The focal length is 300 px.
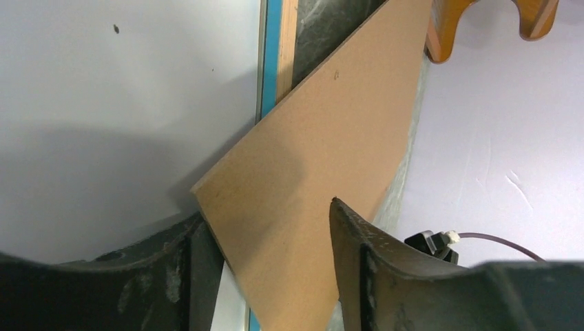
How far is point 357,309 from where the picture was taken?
8.6 cm

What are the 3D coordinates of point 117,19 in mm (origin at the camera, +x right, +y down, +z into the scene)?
(-56, -47, 94)

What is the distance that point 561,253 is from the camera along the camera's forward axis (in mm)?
563

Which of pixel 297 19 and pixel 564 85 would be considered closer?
pixel 297 19

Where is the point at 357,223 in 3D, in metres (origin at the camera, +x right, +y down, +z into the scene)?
(0.023, 0.020, 0.105)

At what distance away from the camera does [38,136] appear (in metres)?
0.084

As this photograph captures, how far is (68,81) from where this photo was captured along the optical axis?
0.285 ft

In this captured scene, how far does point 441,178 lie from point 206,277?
26.12 inches

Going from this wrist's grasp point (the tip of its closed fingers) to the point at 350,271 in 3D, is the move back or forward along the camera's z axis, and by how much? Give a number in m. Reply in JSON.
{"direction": "back", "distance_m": 0.054}

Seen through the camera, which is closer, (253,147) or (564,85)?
(253,147)

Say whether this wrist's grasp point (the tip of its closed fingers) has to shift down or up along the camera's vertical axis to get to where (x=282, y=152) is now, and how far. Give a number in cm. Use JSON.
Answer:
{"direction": "up", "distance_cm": 2.5}

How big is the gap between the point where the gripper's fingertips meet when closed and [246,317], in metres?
0.096

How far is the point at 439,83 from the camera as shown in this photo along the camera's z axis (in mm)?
647

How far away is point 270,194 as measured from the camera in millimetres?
157

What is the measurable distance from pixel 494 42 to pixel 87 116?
2.376 ft

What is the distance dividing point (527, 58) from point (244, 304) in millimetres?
680

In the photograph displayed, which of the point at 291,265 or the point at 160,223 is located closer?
the point at 160,223

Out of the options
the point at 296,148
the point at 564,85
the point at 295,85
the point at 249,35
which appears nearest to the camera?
the point at 249,35

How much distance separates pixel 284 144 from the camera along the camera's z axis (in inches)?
6.20

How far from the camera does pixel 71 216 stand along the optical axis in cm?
9.5

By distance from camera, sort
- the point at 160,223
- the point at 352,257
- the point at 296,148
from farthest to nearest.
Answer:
the point at 296,148, the point at 160,223, the point at 352,257

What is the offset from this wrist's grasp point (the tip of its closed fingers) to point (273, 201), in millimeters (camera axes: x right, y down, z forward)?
(-4, 1, 11)

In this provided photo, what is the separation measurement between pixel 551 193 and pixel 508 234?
111 mm

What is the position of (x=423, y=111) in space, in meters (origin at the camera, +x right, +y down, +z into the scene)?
(0.298, -0.126, 0.666)

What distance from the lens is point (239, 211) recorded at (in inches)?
5.37

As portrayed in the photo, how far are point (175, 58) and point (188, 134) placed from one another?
0.031 meters
